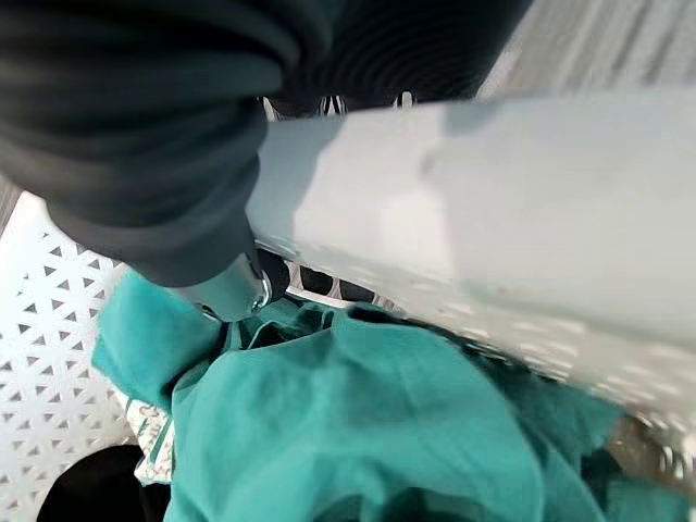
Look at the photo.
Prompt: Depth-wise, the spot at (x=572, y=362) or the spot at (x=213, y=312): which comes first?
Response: the spot at (x=572, y=362)

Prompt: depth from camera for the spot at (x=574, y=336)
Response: 63 mm

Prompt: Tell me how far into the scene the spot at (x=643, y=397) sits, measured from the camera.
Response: 73 mm

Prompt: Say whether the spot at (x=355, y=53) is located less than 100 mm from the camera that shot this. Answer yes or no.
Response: yes

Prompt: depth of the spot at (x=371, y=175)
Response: 66 mm

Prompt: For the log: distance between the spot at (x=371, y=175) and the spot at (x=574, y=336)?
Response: 48 mm

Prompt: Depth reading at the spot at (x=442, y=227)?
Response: 60 mm

